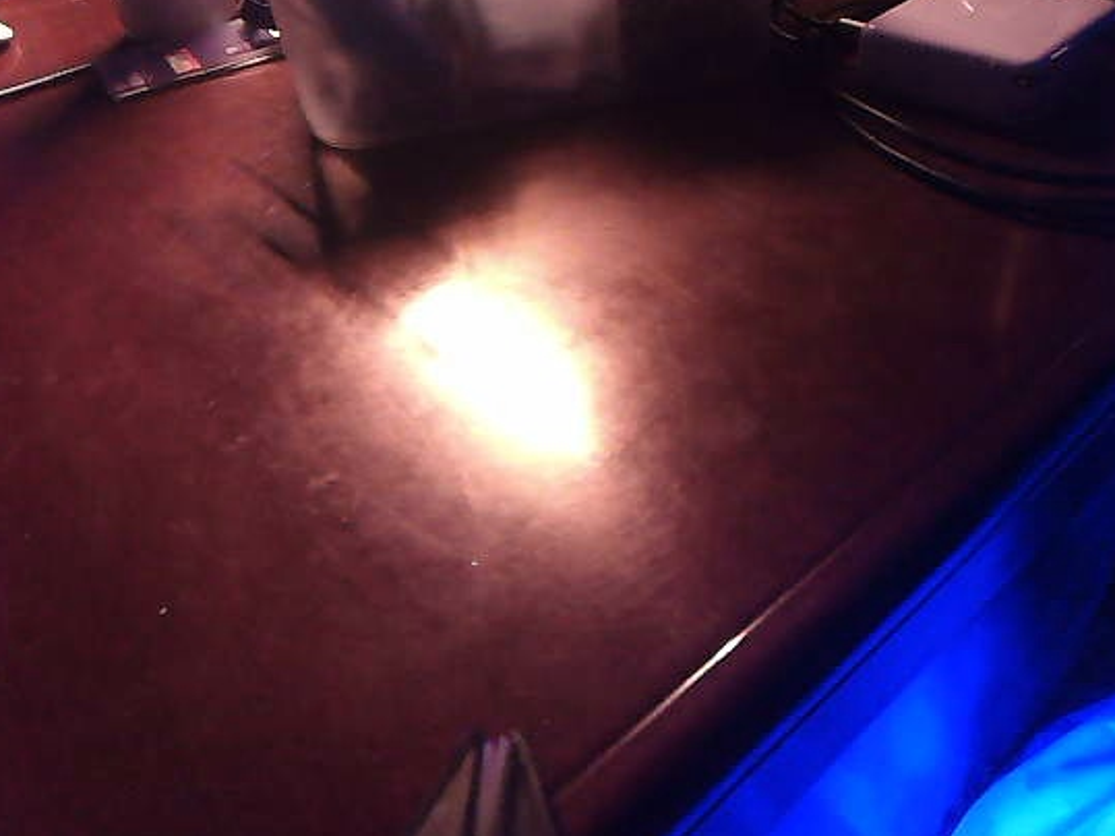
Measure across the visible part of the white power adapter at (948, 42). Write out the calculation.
Actual size ≈ 8.6 cm
Opposite edges: (864, 27), (1083, 68)
Size in pixels = √((1083 - 864)² + (68 - 27)²) = 223 px
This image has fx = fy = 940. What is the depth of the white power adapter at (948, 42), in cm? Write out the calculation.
Distance from the camera = focal length × actual size / size in pixels = 940 × 8.6 / 223 = 36.3 cm
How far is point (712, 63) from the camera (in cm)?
42.7
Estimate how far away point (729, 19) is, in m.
0.417
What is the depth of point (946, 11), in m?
0.400
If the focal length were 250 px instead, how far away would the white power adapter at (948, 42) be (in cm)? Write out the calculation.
Distance from the camera = focal length × actual size / size in pixels = 250 × 8.6 / 223 = 9.6 cm
